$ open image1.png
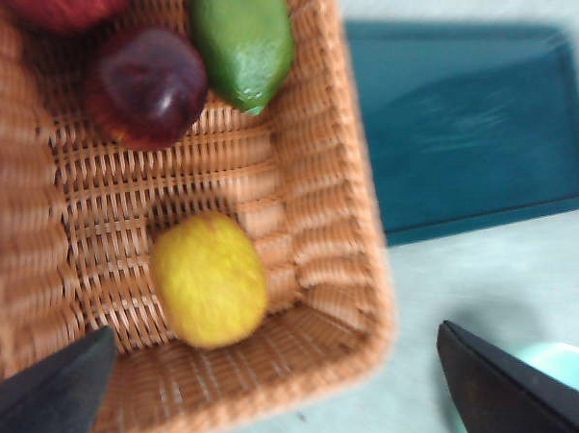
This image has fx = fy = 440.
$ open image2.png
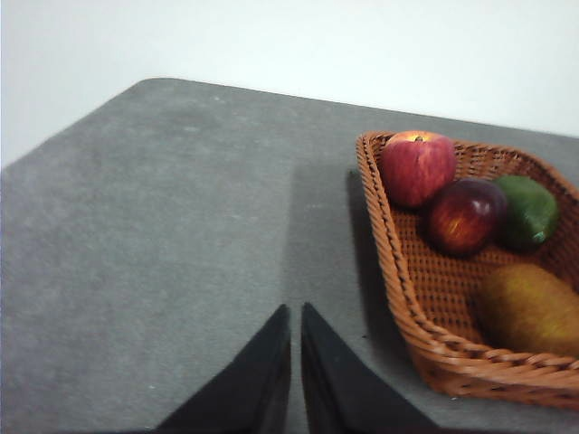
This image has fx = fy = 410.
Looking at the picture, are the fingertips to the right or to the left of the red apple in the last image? Left
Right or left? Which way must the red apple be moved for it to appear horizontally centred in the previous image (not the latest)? Right
